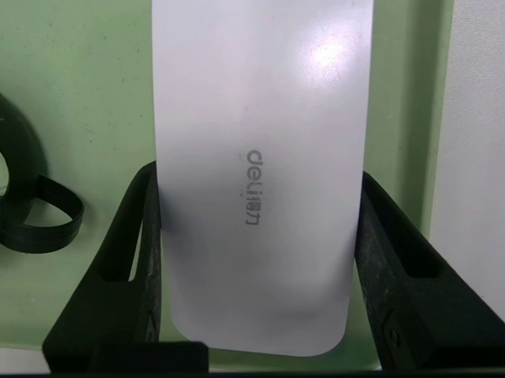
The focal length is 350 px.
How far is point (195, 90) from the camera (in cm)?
9.6
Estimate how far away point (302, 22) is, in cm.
8.8
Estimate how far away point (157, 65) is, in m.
0.096
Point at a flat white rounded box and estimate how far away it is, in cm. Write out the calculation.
Location: (261, 123)
Edges: (157, 172), (362, 172)
Span in the image = 362 - 157 = 205 px
Physical span ≈ 5.8 cm
Depth = focal length × physical span / span in the image = 350 × 5.8 / 205 = 9.9 cm
